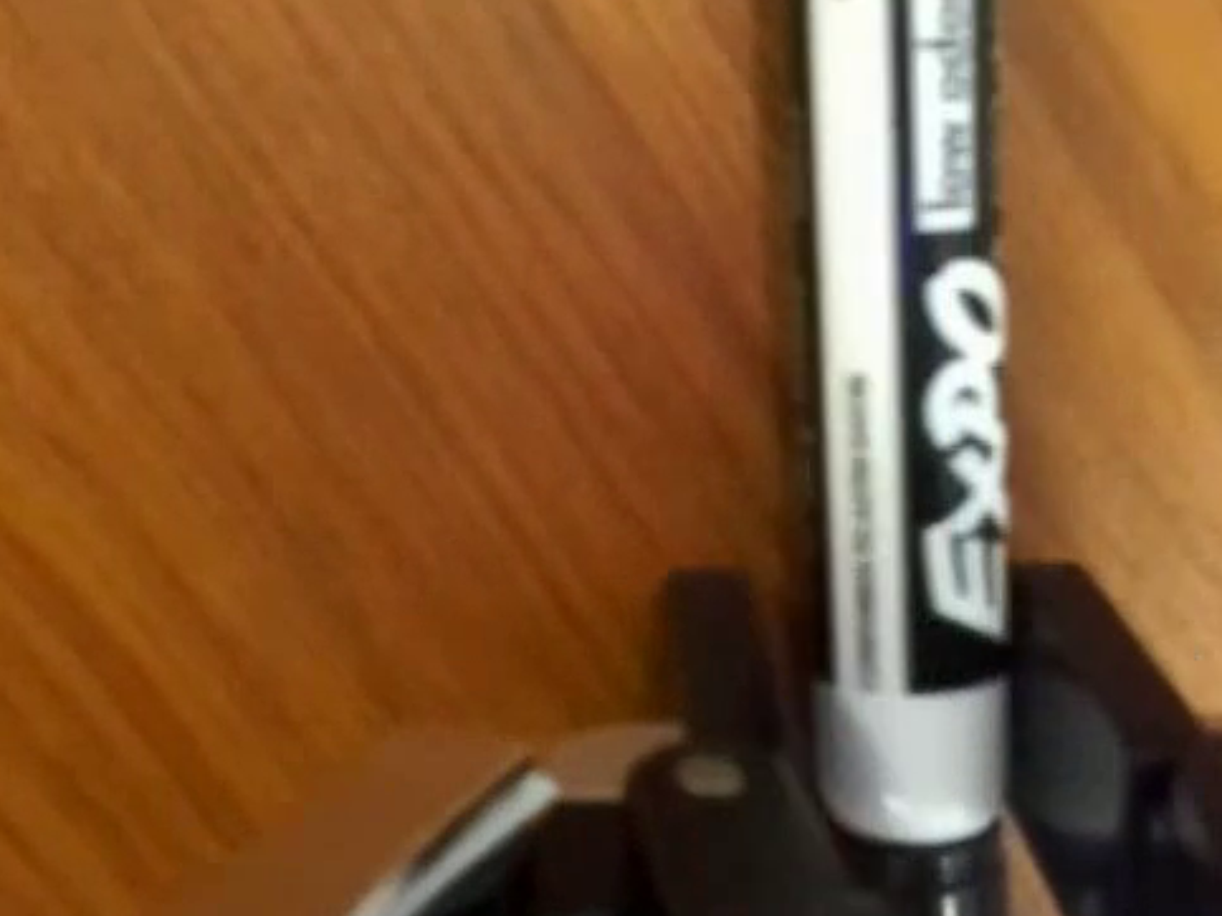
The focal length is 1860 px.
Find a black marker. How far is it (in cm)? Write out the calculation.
Position in the image: (914, 304)
Edges: (810, 398), (1002, 396)
Size in the image = √((1002 − 810)² + (398 − 396)²) = 192 px
True size ≈ 1.6 cm
Distance = focal length × true size / size in the image = 1860 × 1.6 / 192 = 15.5 cm
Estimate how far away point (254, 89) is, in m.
0.166
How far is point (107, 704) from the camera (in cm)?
17.5
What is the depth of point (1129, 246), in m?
0.170
